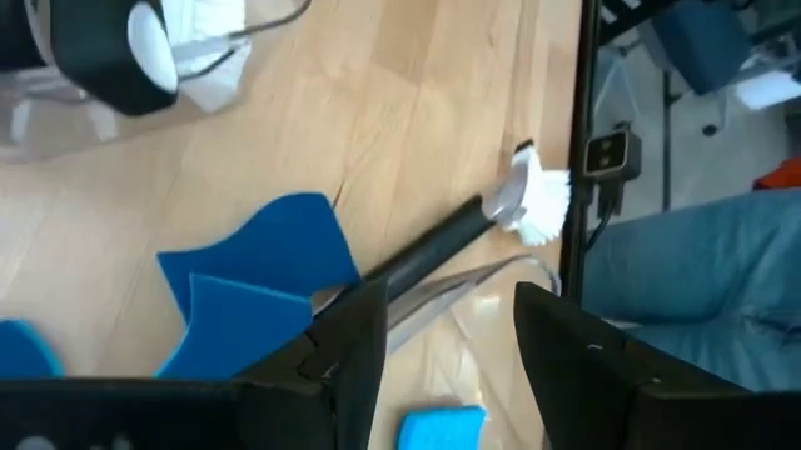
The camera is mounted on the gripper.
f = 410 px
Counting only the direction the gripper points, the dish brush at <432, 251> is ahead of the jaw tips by 171 mm.
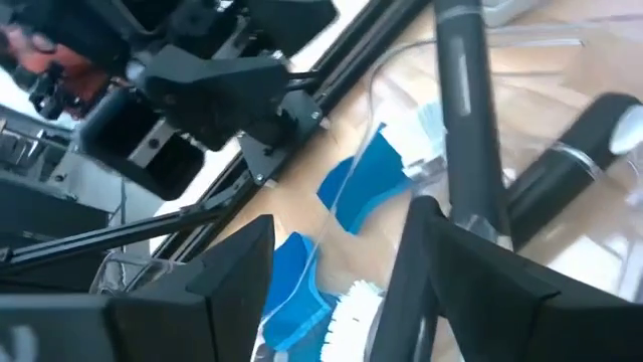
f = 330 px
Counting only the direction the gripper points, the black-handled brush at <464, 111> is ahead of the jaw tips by 95 mm.
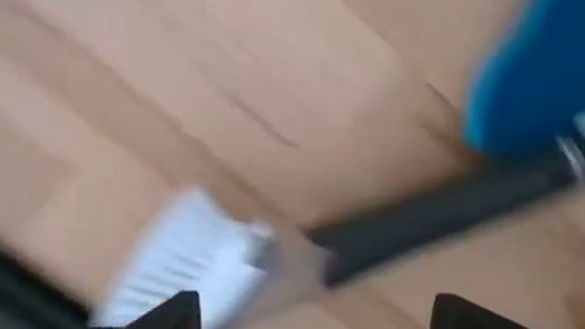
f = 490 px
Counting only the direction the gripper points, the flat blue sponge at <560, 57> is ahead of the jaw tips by 157 mm.
